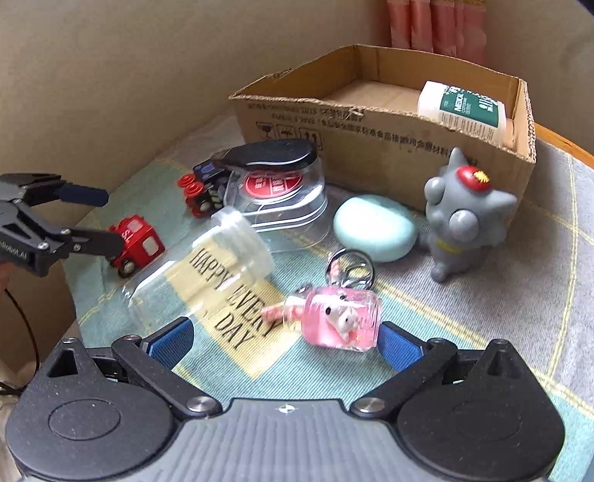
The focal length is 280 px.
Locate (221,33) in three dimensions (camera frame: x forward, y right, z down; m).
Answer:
(0.354, -0.114, -0.330)

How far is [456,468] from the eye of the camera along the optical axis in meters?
0.031

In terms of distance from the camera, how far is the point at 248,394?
14.6 cm

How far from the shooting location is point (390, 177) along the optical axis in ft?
0.660

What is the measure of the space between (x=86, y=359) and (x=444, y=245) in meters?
0.185

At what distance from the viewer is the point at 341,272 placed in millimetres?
188

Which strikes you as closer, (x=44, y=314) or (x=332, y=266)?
(x=332, y=266)

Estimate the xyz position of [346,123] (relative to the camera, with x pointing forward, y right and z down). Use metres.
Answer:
(0.191, 0.035, -0.084)

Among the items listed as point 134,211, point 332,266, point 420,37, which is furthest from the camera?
point 420,37

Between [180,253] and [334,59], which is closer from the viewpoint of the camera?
[180,253]

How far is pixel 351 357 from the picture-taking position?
0.152 m

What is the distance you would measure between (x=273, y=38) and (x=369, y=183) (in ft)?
1.291

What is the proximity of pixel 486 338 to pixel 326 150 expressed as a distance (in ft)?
0.591

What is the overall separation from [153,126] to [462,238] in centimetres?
40.8

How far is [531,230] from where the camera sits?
7.12 inches

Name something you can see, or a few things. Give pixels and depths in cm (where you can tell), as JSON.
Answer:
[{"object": "box", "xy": [372, 138], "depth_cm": 18.6}, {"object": "black lid", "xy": [277, 155], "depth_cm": 20.3}, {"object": "mint case", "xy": [374, 228], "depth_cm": 18.2}, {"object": "red train", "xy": [136, 242], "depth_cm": 21.2}, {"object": "pink keychain bottle", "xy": [342, 318], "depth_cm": 13.2}, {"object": "clear jar", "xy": [196, 272]}]

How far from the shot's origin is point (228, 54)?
15.13 inches

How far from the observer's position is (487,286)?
0.530 feet
